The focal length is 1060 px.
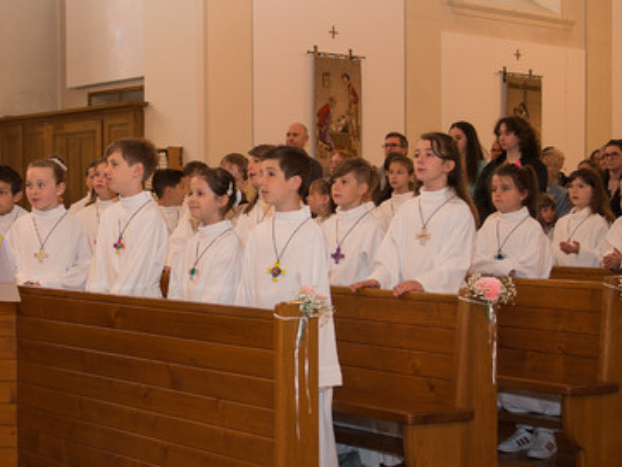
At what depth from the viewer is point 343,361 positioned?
4841 mm

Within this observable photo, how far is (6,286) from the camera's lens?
4331mm

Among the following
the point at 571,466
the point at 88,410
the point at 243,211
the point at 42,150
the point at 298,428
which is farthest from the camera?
the point at 42,150

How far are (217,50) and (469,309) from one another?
7.26m

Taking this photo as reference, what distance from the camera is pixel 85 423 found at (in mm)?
4275

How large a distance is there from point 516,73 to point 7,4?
254 inches

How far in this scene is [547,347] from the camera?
16.5 feet

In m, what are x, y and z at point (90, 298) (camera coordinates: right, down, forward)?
(-0.90, 0.27, 4.28)

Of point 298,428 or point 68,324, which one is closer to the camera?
point 298,428

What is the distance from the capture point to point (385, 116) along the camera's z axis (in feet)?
40.6

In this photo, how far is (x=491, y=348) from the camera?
4.35m

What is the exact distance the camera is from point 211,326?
3.71 meters

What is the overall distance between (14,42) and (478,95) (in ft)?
19.0

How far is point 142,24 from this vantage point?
12115 millimetres

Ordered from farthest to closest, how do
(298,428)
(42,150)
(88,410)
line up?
1. (42,150)
2. (88,410)
3. (298,428)

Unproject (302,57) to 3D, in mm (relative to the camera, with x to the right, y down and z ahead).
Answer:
(-98, -1926, 11682)

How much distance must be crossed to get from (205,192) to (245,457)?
1.50 metres

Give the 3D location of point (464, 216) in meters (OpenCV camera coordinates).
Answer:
(0.75, -0.08, 5.29)

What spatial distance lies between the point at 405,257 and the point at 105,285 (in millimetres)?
1548

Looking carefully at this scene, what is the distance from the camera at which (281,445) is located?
344 cm

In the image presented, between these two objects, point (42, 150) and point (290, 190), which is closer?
point (290, 190)

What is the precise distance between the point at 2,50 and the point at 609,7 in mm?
8080
